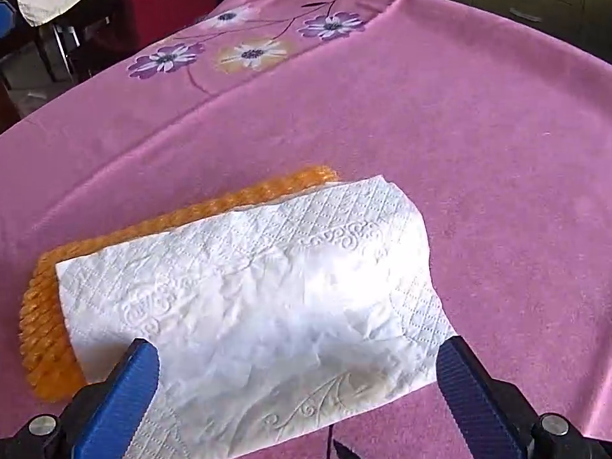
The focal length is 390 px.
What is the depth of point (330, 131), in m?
0.222
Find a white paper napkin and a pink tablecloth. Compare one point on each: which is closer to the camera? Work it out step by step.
White paper napkin: pixel (258, 307), depth ≈ 12.7 cm
Pink tablecloth: pixel (519, 154), depth ≈ 19.8 cm
Comparison: 12.7 < 19.8
Closer: white paper napkin
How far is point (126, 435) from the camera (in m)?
0.087
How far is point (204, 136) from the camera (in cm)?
23.2
